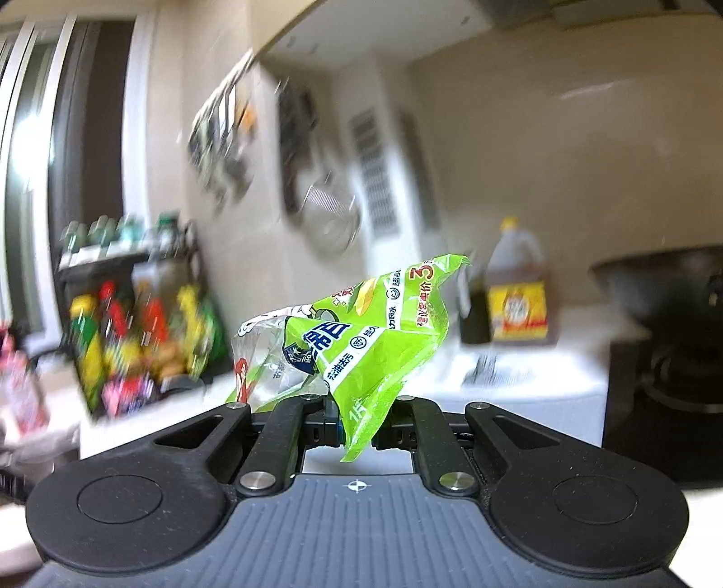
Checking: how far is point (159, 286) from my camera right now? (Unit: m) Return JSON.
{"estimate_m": 0.864}
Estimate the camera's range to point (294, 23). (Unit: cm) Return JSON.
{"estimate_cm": 48.7}
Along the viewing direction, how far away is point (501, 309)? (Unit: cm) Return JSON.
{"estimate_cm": 59.8}
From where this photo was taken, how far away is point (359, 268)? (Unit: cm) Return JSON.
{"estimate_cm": 75.3}
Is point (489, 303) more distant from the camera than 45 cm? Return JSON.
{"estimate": true}
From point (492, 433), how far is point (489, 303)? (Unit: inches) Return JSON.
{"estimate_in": 23.5}
